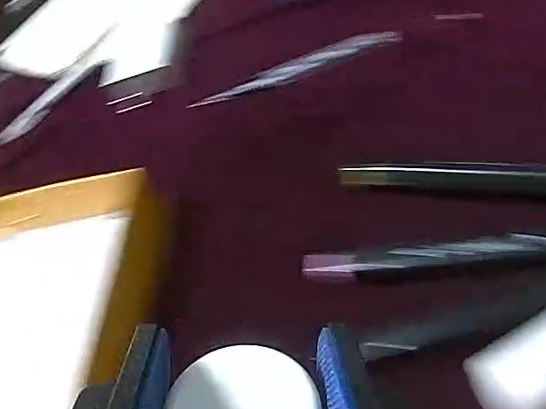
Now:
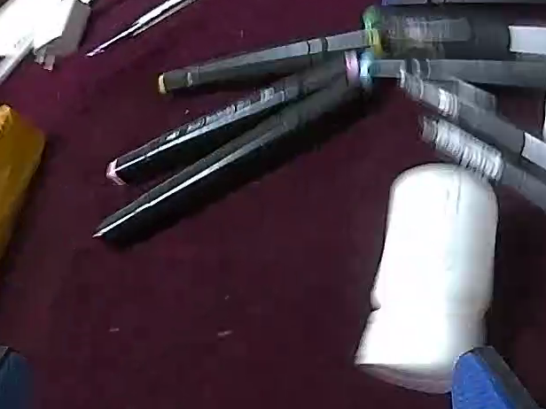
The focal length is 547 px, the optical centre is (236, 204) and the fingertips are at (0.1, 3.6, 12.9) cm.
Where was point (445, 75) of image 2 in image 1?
out of view
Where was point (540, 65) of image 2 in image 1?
out of view
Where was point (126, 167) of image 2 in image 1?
[360, 270]
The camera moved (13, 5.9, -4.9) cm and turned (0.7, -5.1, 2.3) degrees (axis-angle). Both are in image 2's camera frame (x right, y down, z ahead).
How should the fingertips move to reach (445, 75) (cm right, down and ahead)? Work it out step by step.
Same point in image 1: out of view, so can't triangulate
Depth by eye ≈ 19.6 cm
Right of the camera ≈ 8.1 cm
Down from the camera ≈ -5.0 cm
From the fingertips = (right, down, depth) − fingertips = (8.1, -5.0, 19.6) − (0.1, 3.6, 12.9) = (8.0, -8.6, 6.7) cm
Between the fingers? no
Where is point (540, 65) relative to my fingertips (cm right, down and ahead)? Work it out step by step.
Same point in image 1: out of view, so can't triangulate
Depth by eye ≈ 17.1 cm
Right of the camera ≈ 11.0 cm
Down from the camera ≈ -5.0 cm
From the fingertips = (right, down, depth) − fingertips = (11.0, -5.0, 17.1) − (0.1, 3.6, 12.9) = (10.9, -8.6, 4.2) cm
Between the fingers? no
